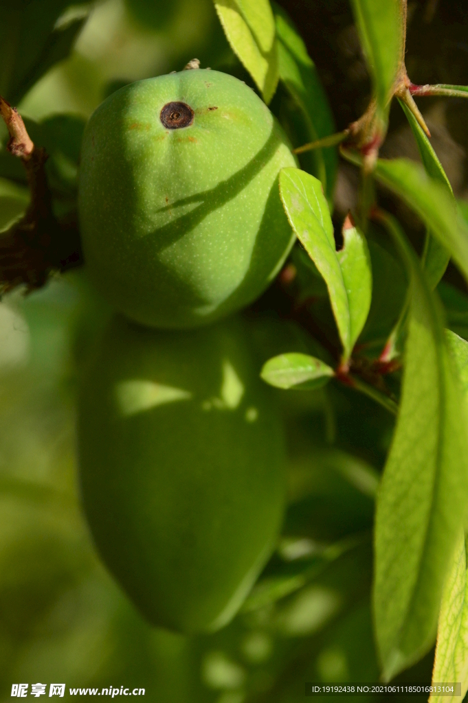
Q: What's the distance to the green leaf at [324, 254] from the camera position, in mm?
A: roughly 180 mm
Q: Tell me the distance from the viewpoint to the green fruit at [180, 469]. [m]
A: roughly 0.228 m
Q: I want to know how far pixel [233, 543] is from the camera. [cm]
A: roughly 23.4 cm
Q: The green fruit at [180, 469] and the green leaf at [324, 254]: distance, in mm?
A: roughly 77 mm
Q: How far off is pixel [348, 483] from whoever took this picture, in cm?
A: roughly 30.9 cm
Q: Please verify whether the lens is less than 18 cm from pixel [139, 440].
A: no
